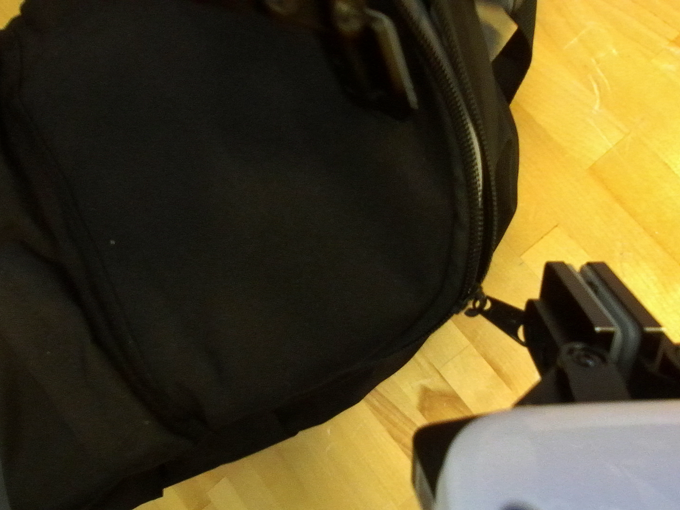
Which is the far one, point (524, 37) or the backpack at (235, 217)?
point (524, 37)
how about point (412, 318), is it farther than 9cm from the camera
yes
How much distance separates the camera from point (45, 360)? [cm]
22.4
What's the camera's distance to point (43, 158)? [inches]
9.8
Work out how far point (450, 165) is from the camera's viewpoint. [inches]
7.0
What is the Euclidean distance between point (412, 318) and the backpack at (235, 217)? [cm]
8.8
